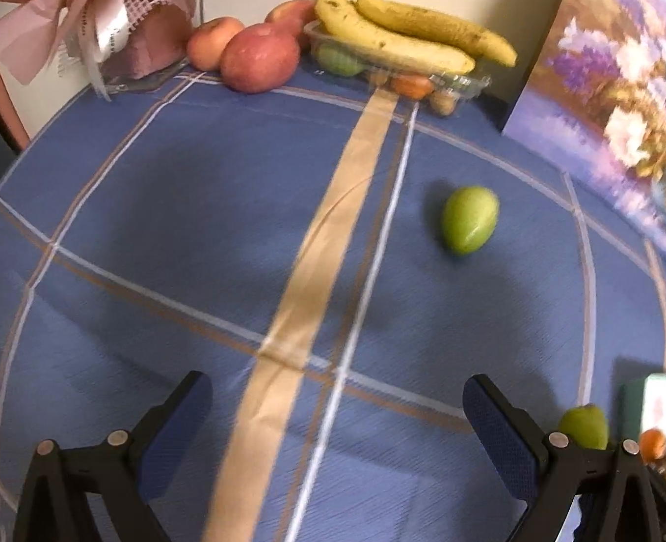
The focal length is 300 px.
farthest of pixel (281, 144) and pixel (492, 393): Pixel (281, 144)
camera range to the blue-clothed table seen at (183, 214): 7.0 in
measured depth of pixel (78, 271): 6.0 in
nearer of pixel (449, 251) and pixel (319, 482): Pixel (319, 482)
viewer distance to pixel (577, 401): 6.1 in
pixel (543, 374) range from camera: 6.3 in
